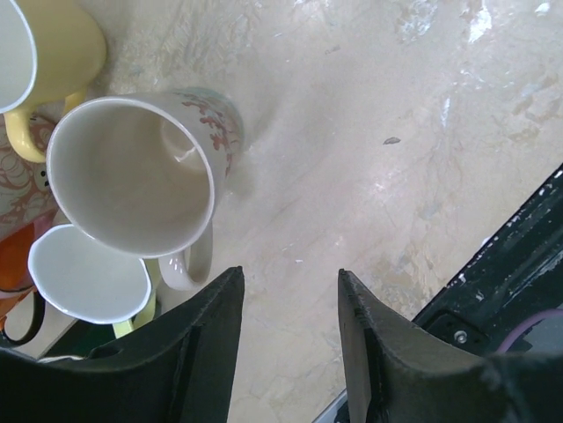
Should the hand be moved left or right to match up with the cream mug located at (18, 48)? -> Left.
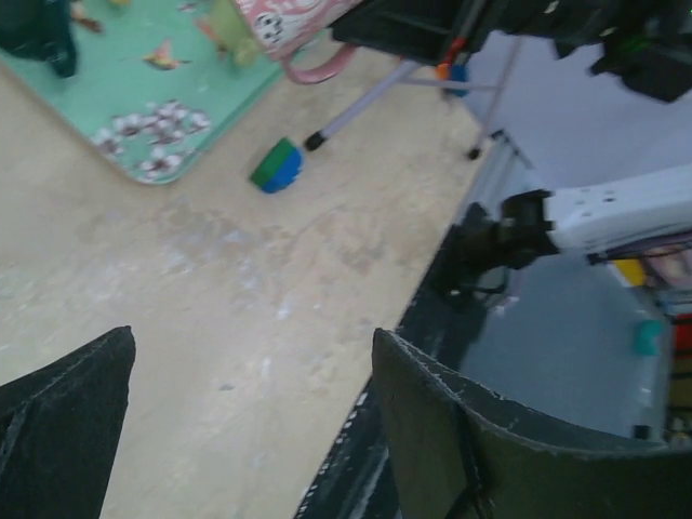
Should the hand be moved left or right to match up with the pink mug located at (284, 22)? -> Right.
